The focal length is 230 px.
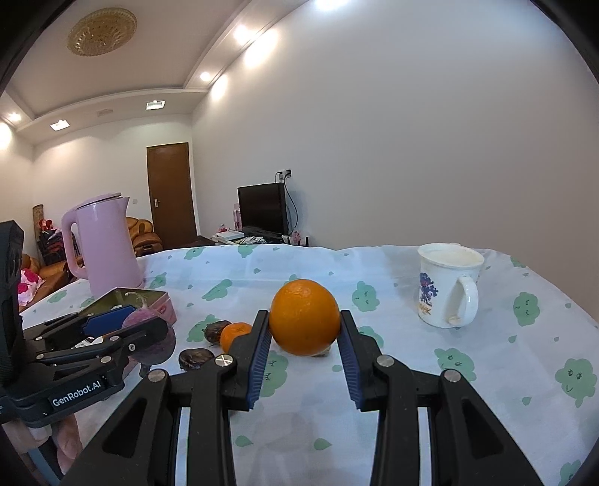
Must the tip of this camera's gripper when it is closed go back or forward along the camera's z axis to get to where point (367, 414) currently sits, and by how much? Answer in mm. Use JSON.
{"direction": "forward", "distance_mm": 32}

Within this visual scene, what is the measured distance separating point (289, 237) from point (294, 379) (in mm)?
1641

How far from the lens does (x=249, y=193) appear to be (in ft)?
7.074

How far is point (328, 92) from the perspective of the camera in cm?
133.0

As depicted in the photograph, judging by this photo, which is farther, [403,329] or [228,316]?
[228,316]

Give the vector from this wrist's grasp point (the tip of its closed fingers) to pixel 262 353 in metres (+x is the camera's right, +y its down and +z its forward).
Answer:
(-0.019, 0.005, -0.036)

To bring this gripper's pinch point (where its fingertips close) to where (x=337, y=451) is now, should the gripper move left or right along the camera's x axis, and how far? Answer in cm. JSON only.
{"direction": "right", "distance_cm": 2.5}

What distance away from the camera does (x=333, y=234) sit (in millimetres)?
1655

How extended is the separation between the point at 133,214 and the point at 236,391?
4.584 meters

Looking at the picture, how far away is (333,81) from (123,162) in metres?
3.938

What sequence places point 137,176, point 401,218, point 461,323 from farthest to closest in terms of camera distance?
point 137,176 → point 401,218 → point 461,323

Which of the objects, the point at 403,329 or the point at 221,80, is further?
the point at 221,80

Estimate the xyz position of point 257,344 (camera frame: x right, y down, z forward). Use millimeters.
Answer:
(-19, 36, 90)

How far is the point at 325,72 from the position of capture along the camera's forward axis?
1280 mm

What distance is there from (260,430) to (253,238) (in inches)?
81.57

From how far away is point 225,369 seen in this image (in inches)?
2.84

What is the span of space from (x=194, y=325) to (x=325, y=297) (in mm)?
280

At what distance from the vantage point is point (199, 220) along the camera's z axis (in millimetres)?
4050

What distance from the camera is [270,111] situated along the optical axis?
1.853 m

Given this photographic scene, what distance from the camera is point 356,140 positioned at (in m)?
1.303

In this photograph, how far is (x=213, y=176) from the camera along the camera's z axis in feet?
10.305

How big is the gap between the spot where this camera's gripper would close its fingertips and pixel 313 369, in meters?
0.126

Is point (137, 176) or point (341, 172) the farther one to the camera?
point (137, 176)

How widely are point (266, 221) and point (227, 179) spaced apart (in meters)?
1.213

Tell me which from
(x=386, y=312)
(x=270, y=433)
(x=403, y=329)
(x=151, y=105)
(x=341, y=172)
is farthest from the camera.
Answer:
(x=151, y=105)

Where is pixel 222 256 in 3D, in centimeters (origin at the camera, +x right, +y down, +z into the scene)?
(-17.0, -0.3, 46.7)

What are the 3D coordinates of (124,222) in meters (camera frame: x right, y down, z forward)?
(-0.391, -0.079, 0.391)
